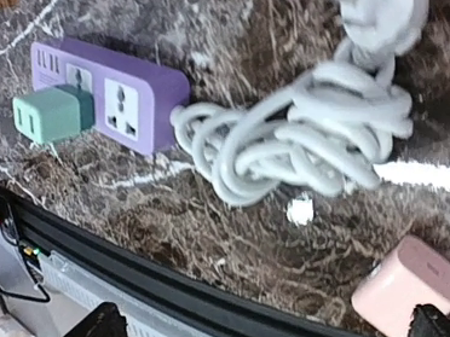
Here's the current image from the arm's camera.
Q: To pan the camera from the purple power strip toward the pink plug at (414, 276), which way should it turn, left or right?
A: right
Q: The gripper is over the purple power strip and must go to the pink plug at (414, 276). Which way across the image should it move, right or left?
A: right
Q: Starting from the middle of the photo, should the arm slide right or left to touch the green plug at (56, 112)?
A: left
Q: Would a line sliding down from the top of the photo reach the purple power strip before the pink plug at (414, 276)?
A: yes
